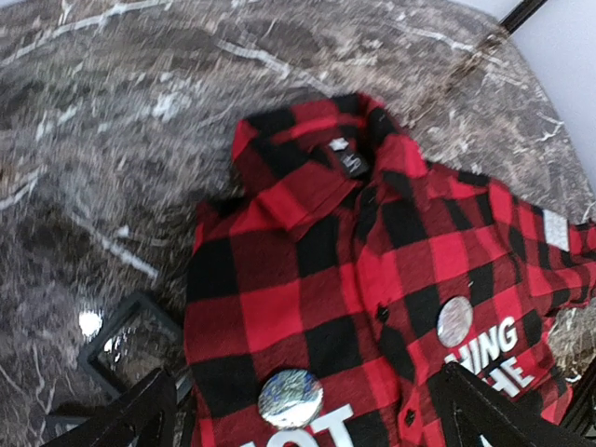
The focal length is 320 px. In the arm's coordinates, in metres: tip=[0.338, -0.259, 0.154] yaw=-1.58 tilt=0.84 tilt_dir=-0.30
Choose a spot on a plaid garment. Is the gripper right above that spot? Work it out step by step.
Plaid garment: pixel (326, 272)
Going straight down, the gripper lands at: (251, 368)
Offset right in the image ≈ 0.046 m
Offset up in the image ≈ 0.061 m
Image right, in the arm's axes = (cos(yaw), sin(yaw)) = (cos(-1.58), sin(-1.58)) = (-0.009, -1.000)
Image up, in the arm's axes = (-sin(yaw), cos(yaw)) = (1.000, -0.009)
Move = offset right · image right + offset up · image up = 0.046 · (-0.009, -1.000) + 0.061 · (1.000, -0.009) = (0.061, -0.047) m
New position = tip + move = (0.338, -0.259) + (0.061, -0.047) = (0.399, -0.306) m
Length of the move = √(0.061² + (-0.047)²) = 0.077 m
Lined up (within 0.02 m)? 0.077 ≥ 0.02, so no
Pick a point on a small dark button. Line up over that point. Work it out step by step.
Small dark button: pixel (411, 414)
Going straight down, the gripper lands at: (251, 368)
Offset right in the image ≈ 0.117 m
Offset up in the image ≈ -0.046 m
Image right, in the arm's axes = (cos(yaw), sin(yaw)) = (cos(-1.58), sin(-1.58)) = (-0.009, -1.000)
Image up, in the arm's axes = (-sin(yaw), cos(yaw)) = (1.000, -0.009)
Move = offset right · image right + offset up · image up = 0.117 · (-0.009, -1.000) + (-0.046) · (1.000, -0.009) = (-0.047, -0.117) m
New position = tip + move = (0.338, -0.259) + (-0.047, -0.117) = (0.291, -0.376) m
Length of the move = √((-0.047)² + (-0.117)²) = 0.126 m
Lined up already (within 0.02 m)? 0.126 ≥ 0.02, so no
